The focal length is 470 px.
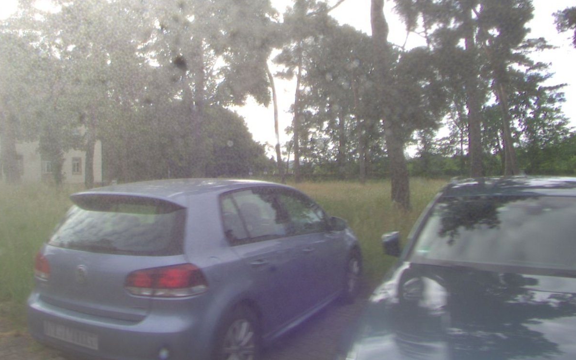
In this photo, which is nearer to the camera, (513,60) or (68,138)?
(513,60)

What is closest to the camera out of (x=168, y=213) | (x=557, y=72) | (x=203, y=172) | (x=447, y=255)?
(x=168, y=213)

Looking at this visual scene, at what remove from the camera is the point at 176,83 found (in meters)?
21.2

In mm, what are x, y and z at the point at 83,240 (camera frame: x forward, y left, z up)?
(3349, 1518, -430)

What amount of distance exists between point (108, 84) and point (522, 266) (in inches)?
823

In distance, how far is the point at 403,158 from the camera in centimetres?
1280

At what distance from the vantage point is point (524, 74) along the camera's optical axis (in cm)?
4891

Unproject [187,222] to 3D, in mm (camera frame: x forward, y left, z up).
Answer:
(3060, 665, -272)

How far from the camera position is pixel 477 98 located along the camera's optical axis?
21.9 meters

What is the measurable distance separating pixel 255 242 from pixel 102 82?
20.6 metres

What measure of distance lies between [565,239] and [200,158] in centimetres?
1944

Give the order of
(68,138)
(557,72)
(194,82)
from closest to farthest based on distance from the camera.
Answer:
(194,82), (68,138), (557,72)

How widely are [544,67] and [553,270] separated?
50.8 meters

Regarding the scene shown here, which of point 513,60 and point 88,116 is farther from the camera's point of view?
point 88,116

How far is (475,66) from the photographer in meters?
8.66

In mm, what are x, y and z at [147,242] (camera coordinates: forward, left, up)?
(3263, 1002, -426)

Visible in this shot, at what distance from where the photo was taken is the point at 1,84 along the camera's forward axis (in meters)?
17.6

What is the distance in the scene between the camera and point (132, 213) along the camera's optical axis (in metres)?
3.22

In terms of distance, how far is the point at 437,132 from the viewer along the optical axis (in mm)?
10294

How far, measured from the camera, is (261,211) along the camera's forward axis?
13.0 ft

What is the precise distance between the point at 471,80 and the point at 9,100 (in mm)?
18496

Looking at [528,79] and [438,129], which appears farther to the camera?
[528,79]

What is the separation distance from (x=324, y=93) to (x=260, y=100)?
33823 mm
